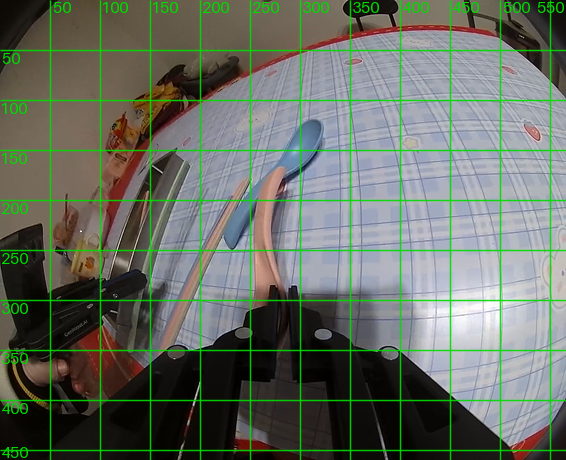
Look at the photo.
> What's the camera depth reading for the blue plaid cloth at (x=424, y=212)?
Approximately 12.9 cm
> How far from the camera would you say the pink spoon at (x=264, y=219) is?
Approximately 15.2 cm
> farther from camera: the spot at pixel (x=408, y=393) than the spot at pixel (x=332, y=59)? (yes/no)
No
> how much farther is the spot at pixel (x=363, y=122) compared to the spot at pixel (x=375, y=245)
Approximately 4.7 cm
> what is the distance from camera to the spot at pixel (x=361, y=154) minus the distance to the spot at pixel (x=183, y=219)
Approximately -9.9 cm
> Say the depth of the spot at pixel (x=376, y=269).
Approximately 13.4 cm
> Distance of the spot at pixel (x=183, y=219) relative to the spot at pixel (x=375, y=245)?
Approximately 23.9 cm
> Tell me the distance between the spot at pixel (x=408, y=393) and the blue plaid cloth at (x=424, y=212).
Approximately 12.4 cm
